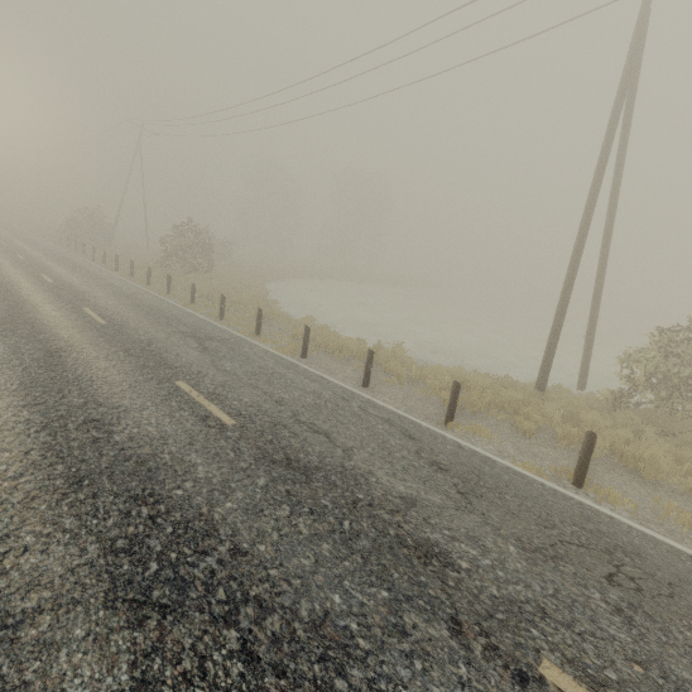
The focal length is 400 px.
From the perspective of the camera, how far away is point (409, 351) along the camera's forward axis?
54.4ft

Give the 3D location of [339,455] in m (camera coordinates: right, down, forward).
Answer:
(-0.12, 1.74, 6.63)

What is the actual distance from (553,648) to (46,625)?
4411 mm

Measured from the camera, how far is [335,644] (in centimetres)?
360

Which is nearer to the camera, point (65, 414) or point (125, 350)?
point (65, 414)

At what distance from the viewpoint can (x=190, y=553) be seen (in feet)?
14.1

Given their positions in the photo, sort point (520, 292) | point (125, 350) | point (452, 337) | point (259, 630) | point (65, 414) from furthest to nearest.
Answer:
point (520, 292), point (452, 337), point (125, 350), point (65, 414), point (259, 630)

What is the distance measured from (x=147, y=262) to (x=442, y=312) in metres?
22.5

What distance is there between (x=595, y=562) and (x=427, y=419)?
14.3 ft

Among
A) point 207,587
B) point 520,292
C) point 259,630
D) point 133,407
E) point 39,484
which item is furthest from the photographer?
point 520,292

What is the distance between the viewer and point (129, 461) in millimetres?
5626

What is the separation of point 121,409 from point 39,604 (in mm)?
3790

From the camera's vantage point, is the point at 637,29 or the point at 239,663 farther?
the point at 637,29

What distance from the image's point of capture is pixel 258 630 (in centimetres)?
361

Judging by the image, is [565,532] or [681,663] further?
[565,532]

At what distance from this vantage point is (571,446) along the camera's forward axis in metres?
9.04

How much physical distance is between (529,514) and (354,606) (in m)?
3.22

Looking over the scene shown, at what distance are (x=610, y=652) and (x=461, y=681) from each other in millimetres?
1587

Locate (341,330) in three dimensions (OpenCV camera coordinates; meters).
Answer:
(-0.22, -0.78, 18.69)

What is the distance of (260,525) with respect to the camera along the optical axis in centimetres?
481

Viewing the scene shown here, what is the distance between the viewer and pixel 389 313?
1049 inches

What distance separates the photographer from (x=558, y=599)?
4478mm
